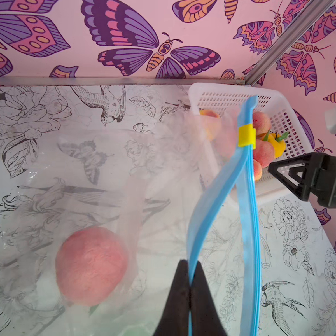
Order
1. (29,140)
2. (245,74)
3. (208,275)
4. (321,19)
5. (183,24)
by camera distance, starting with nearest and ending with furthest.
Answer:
(29,140) < (208,275) < (183,24) < (321,19) < (245,74)

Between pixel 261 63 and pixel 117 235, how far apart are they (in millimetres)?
677

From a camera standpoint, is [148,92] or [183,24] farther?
[148,92]

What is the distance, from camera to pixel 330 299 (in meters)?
0.453

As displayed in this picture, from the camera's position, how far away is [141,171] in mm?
398

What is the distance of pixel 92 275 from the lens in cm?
25.3

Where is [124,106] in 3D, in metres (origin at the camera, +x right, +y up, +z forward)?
(-0.096, 0.130, 0.436)

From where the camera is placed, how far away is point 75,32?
0.356 m

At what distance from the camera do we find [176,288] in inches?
2.96

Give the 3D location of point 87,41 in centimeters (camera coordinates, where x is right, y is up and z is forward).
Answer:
(-15.0, 22.7, 37.8)

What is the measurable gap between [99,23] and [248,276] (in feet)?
1.407

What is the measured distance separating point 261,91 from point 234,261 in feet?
1.326

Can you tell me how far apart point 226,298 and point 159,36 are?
21.14 inches

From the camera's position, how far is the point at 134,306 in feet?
1.040

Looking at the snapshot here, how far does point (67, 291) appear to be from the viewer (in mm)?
255

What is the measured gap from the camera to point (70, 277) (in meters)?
0.251

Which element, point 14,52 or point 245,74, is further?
point 245,74
